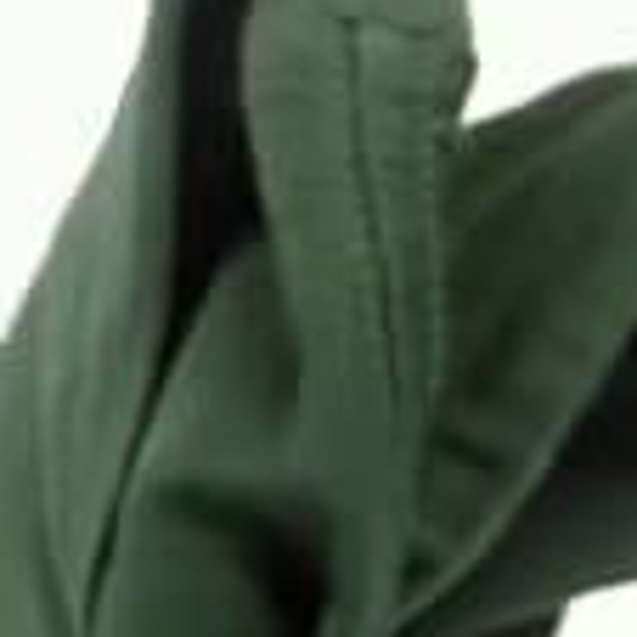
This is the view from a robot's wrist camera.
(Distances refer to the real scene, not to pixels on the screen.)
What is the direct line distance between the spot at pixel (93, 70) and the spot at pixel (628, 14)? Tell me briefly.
roughly 15.0 cm

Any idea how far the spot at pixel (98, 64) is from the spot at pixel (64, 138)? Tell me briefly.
Best guess: 2.4 cm.

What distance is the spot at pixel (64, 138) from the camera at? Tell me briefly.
39.3 cm from the camera.

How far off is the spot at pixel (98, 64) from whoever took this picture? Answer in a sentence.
It's about 39.1 cm away.

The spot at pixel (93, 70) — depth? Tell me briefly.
39.2 cm or so.

